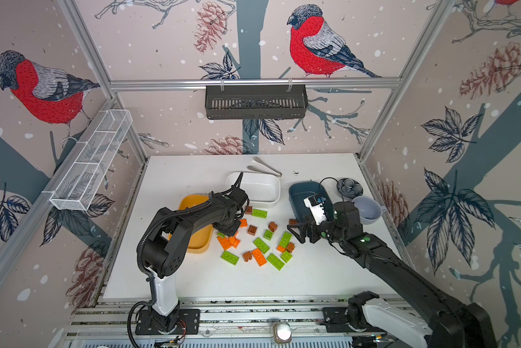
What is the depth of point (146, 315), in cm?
75.4
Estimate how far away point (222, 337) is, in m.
0.720
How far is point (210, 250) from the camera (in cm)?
91.0
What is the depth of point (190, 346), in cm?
70.7
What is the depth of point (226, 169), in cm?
118.4
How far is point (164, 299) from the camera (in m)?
0.594
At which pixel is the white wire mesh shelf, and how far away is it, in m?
(90, 159), 0.806 m
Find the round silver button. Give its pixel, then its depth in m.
(282, 331), 0.635 m
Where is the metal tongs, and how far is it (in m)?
(262, 166), 1.214 m
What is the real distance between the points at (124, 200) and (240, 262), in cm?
64.9
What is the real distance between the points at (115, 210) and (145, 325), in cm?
50.9
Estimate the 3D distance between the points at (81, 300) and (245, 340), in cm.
58.1
